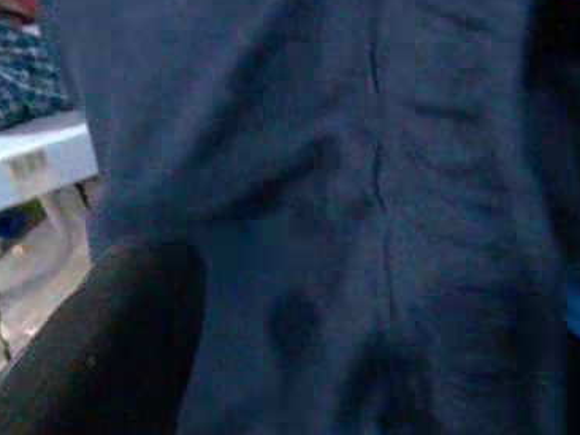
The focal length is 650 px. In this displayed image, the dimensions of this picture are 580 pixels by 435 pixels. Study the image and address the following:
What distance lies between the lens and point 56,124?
2.059ft

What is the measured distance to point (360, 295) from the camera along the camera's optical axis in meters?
0.137

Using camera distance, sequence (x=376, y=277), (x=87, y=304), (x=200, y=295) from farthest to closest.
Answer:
1. (x=376, y=277)
2. (x=200, y=295)
3. (x=87, y=304)

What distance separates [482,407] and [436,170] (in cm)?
4.7

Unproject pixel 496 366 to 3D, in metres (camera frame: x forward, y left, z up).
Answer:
(0.117, -0.039, -0.028)

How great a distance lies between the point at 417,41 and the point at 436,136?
0.78 inches

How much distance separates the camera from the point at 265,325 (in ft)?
0.503

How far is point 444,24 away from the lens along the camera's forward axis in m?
0.116

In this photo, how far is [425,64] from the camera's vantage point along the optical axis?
0.118m

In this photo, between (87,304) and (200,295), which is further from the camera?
(200,295)

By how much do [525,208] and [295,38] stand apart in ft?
0.231

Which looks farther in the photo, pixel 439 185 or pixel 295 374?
pixel 295 374

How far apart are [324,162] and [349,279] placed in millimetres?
28

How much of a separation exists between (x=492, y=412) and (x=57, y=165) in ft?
1.734

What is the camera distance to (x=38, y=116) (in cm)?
65.4

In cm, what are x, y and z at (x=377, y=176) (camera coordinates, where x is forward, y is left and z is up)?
(13.3, -1.8, 0.9)

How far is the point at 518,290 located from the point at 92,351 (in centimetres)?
7.2

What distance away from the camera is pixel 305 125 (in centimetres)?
15.0

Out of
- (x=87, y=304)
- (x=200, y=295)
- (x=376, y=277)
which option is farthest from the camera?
(x=376, y=277)

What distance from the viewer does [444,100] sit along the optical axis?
0.114m

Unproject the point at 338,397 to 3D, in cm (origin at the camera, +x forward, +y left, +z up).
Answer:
(14.2, -1.1, -4.0)

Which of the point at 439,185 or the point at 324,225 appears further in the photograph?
the point at 324,225

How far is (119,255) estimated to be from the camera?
0.090 m
